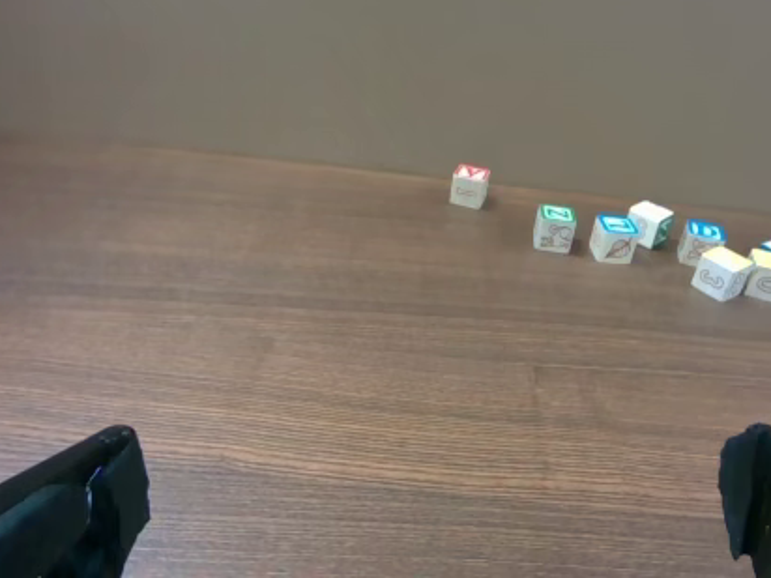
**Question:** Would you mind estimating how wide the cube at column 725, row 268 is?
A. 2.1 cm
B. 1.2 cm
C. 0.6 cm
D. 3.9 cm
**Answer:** D

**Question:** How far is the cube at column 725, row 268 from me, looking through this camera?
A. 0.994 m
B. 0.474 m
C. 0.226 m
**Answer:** B

